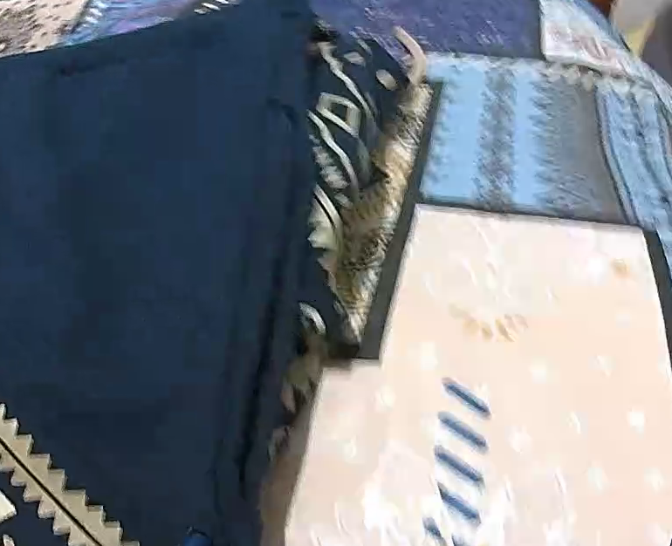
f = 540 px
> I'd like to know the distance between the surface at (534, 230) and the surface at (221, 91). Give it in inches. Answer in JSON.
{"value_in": 4.8}
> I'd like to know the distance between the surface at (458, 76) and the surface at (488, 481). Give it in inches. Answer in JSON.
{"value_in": 8.8}
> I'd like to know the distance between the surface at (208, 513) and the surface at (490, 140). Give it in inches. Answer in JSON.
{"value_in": 7.8}
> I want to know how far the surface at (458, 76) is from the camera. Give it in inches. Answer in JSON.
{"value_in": 10.9}
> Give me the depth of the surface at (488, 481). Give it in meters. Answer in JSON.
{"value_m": 0.126}
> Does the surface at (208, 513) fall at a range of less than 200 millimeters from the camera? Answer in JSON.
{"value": true}
